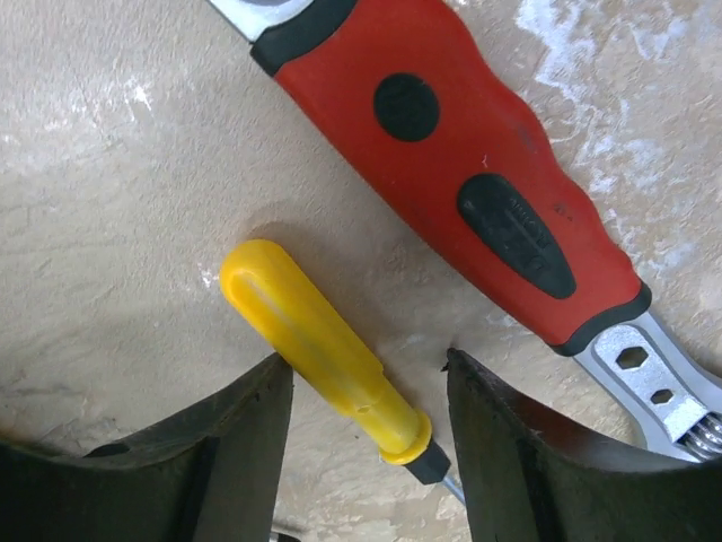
(1) Give me the range from the camera to pixel x=520, y=149. I need it in centimetres. Leave out the unit.
Solution: 10.1
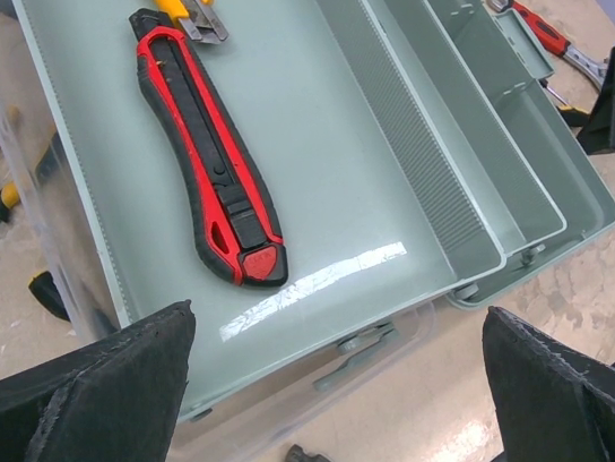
(2) Give me the range from the camera to pixel x=37, y=441. I need it in centimetres. Leave out the unit.
Solution: 7.9
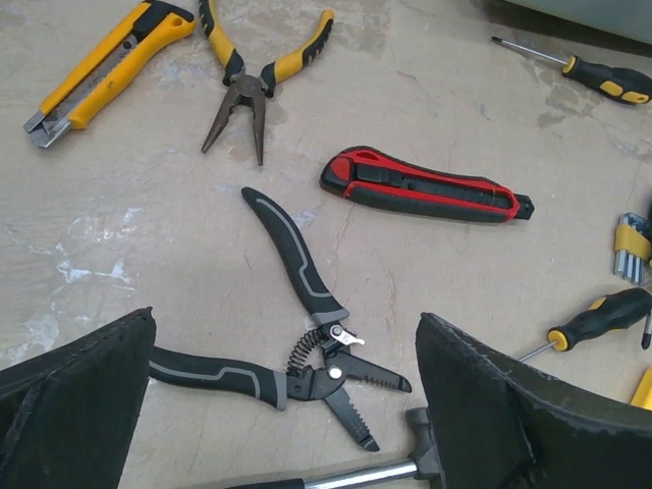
(3) Give me the range from the camera to pixel x=171, y=46. I need it in centimetres. Leave out the unit.
Solution: 31.3
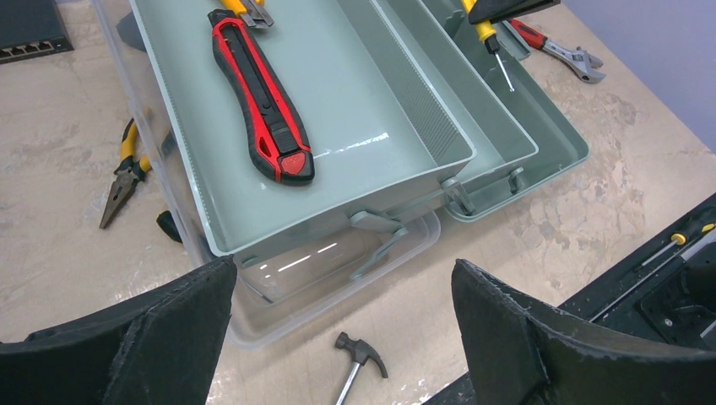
(4) Give me the range from the camera to pixel x=540, y=286. I need it in centimetres. Leave out the unit.
Solution: 46.3
